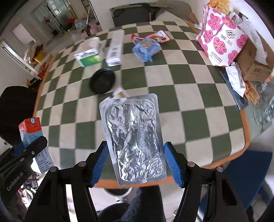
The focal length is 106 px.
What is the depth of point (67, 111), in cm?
32.2
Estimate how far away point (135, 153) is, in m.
0.111
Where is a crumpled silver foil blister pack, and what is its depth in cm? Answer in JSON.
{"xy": [133, 137], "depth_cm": 11.2}
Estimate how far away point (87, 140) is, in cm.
28.1
